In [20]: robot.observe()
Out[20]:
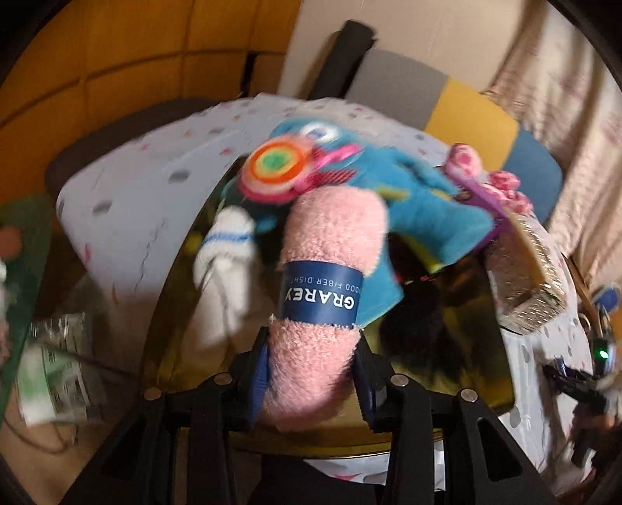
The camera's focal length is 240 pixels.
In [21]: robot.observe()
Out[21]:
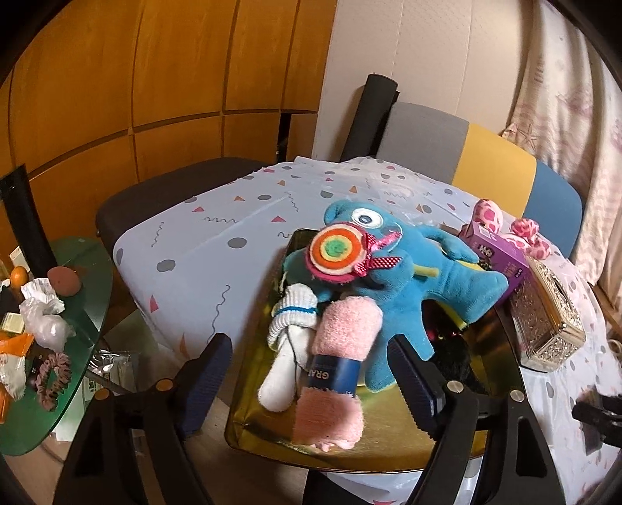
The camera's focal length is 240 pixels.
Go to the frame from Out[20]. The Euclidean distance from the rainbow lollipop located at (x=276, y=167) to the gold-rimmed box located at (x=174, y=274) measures 10cm.
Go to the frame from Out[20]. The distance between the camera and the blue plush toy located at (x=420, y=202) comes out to 15cm.
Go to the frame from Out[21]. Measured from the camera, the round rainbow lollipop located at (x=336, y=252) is 20cm away.
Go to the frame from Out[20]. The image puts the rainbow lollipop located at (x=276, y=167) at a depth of 14cm.
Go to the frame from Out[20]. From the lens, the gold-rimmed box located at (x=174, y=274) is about 14cm away.
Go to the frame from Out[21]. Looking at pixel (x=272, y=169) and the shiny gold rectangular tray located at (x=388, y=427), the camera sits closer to the shiny gold rectangular tray located at (x=388, y=427).
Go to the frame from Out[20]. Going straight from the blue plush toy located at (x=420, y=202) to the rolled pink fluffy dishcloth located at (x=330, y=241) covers 9cm.
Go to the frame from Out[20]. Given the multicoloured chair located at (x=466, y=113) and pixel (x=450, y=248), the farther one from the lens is the multicoloured chair located at (x=466, y=113).
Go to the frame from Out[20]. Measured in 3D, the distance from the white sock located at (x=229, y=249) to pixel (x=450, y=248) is 15cm.
